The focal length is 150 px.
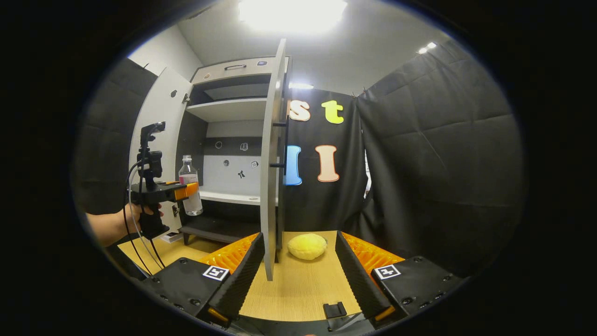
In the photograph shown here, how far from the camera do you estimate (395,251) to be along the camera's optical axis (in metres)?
0.382

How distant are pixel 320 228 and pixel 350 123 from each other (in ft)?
1.868

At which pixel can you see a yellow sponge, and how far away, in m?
(307, 246), 0.360 m

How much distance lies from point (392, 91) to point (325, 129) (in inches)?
14.27

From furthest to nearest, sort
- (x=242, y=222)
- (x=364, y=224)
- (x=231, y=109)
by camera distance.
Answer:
(x=364, y=224) → (x=242, y=222) → (x=231, y=109)

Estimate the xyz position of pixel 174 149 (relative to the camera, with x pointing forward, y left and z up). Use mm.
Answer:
(293, 335, 67)

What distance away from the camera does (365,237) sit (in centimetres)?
53.4

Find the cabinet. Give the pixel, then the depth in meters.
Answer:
(228, 140), 0.427 meters

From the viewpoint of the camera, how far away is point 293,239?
392mm

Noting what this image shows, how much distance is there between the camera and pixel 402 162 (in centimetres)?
42.5

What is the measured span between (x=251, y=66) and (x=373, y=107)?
53.7cm

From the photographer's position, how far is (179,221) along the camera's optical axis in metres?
0.311

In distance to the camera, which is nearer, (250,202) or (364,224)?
(250,202)

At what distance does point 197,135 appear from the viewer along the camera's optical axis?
0.365m

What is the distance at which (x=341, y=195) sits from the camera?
0.613m

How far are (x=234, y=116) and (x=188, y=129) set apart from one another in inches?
6.10

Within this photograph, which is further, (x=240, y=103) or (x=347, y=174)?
(x=347, y=174)

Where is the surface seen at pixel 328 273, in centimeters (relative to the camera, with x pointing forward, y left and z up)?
(30.1, -7.9, -30.7)

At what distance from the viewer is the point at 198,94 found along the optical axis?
1.078 ft
